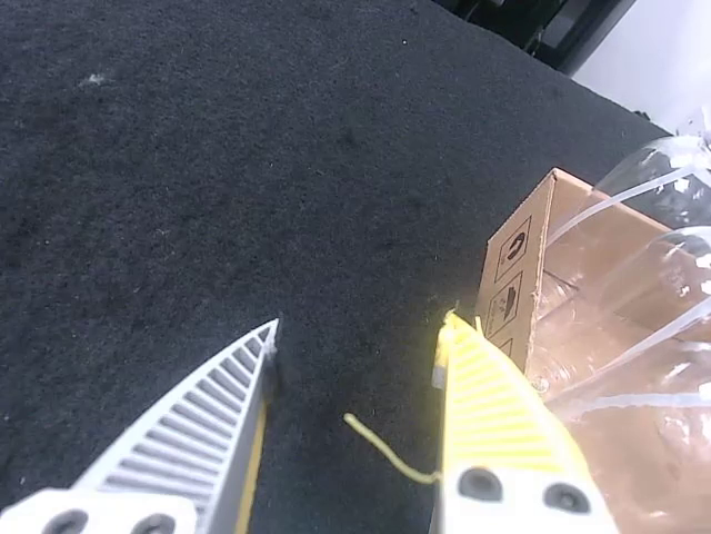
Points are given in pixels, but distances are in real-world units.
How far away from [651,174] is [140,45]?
9.23 inches

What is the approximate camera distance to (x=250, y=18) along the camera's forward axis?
293 mm

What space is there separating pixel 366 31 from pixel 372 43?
0.01 meters

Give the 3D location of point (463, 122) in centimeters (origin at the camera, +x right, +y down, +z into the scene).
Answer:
(7.2, -8.1, 30.0)

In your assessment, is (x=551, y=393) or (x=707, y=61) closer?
(x=551, y=393)

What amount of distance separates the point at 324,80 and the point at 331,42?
0.04 m

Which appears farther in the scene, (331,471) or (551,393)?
(551,393)

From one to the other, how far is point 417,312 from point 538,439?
12.2 cm

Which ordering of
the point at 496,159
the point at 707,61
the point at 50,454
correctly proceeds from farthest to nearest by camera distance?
the point at 707,61
the point at 496,159
the point at 50,454

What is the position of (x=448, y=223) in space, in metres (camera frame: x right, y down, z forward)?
(0.052, -0.018, 0.249)

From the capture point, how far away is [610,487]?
7.54 inches

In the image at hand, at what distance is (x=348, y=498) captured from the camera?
163 millimetres

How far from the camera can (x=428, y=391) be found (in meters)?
0.19

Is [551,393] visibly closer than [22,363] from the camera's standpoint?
No

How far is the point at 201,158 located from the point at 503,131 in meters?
0.18

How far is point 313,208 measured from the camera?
0.747 ft

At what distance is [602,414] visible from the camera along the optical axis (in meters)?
0.21

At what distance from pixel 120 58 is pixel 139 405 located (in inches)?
6.66

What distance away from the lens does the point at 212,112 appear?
241 mm

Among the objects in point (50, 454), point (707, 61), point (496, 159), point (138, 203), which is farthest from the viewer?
point (707, 61)

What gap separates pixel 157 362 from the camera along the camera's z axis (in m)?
0.17

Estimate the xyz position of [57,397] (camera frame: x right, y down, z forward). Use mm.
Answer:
(-87, 42, 154)

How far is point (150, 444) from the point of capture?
90mm
